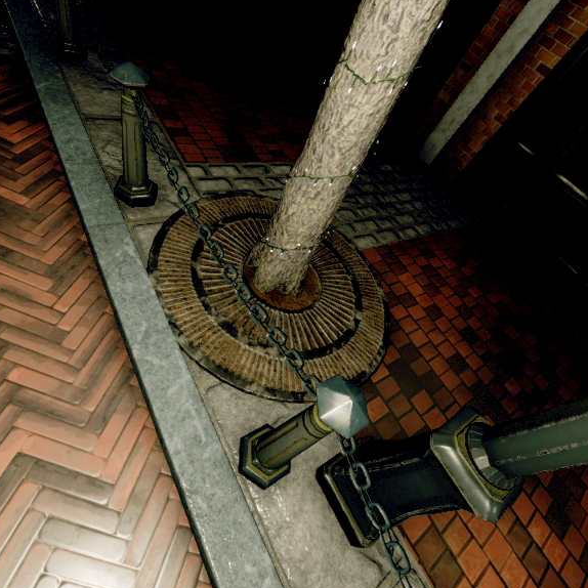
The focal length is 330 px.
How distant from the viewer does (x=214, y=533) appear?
1.43 m

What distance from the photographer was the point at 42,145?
2.50 metres

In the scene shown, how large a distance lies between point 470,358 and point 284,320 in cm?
169

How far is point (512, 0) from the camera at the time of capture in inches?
154

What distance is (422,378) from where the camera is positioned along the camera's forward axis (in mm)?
2471

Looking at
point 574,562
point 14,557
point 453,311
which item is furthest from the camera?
point 453,311

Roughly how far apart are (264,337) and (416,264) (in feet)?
6.40

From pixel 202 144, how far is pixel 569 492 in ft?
13.4

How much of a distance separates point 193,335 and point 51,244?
1.12 m

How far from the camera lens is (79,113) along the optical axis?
266 centimetres

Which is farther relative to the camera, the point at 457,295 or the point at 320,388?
the point at 457,295

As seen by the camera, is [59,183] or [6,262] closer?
[6,262]

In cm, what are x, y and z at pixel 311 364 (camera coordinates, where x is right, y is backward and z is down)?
(12, -212, 45)

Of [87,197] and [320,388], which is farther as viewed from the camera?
[87,197]

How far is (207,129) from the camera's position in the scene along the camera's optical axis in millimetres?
3291

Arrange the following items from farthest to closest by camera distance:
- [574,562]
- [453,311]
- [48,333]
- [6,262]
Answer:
[453,311]
[574,562]
[6,262]
[48,333]

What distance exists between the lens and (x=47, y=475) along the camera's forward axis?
4.72 ft

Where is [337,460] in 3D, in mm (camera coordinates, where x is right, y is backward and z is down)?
(226, -1726, 866)

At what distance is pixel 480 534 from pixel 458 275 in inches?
91.7

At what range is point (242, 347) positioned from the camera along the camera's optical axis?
200cm

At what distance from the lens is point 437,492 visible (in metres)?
1.22

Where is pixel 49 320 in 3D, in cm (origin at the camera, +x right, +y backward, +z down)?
(-137, -180, 14)

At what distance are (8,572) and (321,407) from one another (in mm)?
1376
